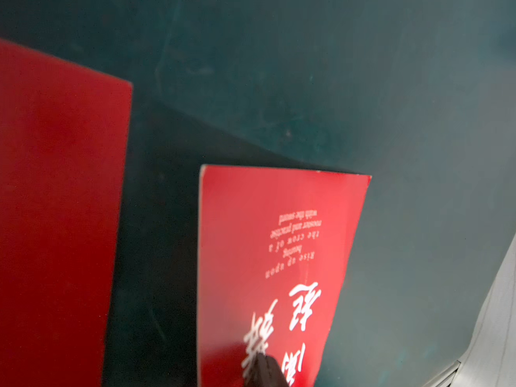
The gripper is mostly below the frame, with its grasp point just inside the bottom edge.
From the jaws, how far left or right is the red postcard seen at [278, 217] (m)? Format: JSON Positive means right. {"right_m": 0.014}
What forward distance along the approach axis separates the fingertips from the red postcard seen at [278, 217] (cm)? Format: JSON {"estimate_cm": 1.7}
